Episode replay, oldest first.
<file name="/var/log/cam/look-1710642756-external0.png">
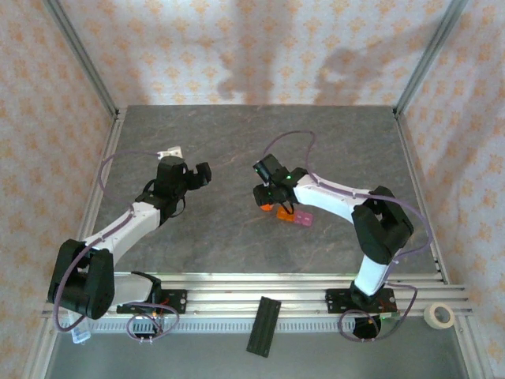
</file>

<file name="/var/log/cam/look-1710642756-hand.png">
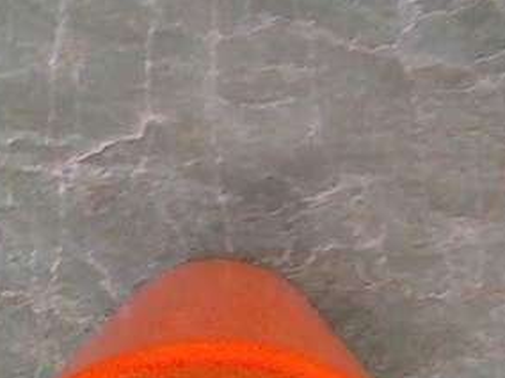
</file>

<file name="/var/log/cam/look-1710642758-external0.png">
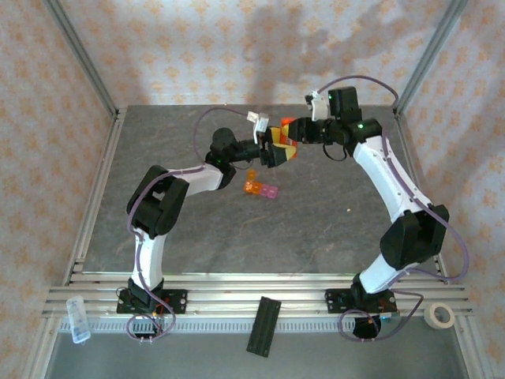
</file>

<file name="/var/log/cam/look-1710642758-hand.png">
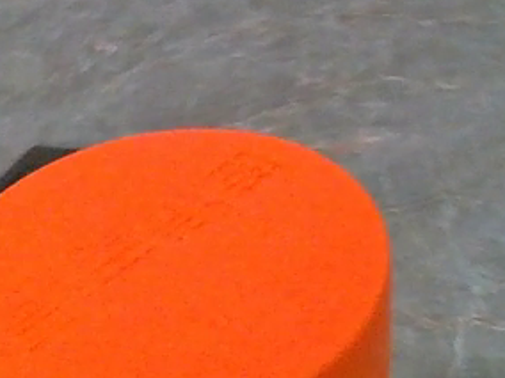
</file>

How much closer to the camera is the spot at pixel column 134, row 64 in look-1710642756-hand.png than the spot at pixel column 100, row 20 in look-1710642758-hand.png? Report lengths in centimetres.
37.7 cm
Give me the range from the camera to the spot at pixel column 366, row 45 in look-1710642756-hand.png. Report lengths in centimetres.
15.6 cm
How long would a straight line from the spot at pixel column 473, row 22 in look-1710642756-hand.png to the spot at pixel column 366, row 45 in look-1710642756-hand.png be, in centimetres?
2.4 cm
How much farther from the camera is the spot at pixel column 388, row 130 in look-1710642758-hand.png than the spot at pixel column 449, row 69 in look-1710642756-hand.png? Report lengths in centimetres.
23.5 cm
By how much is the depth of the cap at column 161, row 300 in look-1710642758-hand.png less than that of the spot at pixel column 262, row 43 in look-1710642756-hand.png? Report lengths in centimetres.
8.8 cm
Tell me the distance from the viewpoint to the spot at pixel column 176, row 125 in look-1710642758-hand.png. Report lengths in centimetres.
46.4 cm
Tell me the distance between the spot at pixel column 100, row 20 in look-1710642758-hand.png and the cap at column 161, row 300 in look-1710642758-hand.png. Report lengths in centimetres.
49.8 cm
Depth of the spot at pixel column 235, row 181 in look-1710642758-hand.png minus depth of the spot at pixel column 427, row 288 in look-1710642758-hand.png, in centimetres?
-27.2 cm
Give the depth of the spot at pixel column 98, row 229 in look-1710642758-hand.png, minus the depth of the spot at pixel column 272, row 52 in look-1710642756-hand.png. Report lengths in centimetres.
-7.9 cm
